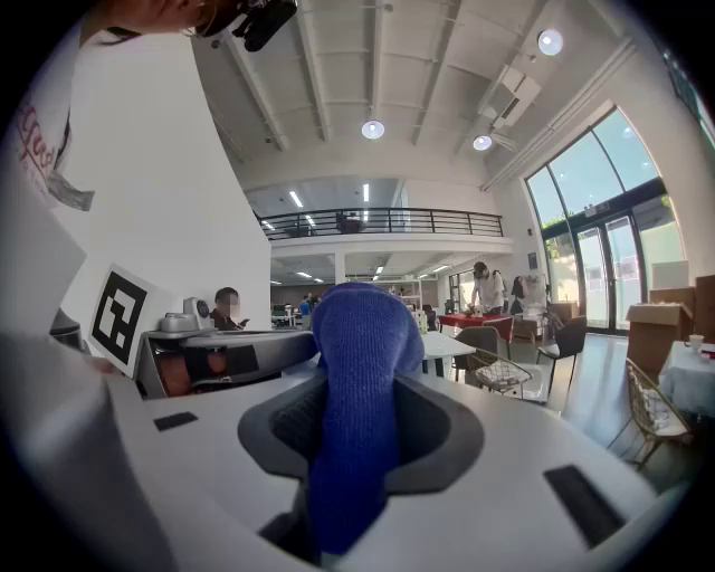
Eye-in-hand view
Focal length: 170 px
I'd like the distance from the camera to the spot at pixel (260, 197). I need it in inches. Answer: about 240.8 inches
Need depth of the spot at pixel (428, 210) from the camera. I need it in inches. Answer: about 179.7 inches
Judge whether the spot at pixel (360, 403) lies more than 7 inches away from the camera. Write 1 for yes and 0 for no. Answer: 0
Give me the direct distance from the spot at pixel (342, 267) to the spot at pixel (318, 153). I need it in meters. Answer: about 3.988 meters
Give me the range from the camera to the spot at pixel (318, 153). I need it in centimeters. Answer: about 459.9 centimeters
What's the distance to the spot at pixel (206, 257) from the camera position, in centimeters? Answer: about 120.2 centimeters
